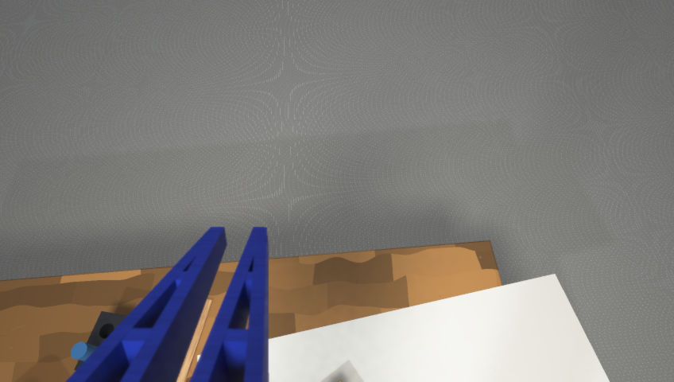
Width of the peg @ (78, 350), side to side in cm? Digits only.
1.6

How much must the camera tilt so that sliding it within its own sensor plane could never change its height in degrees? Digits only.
31

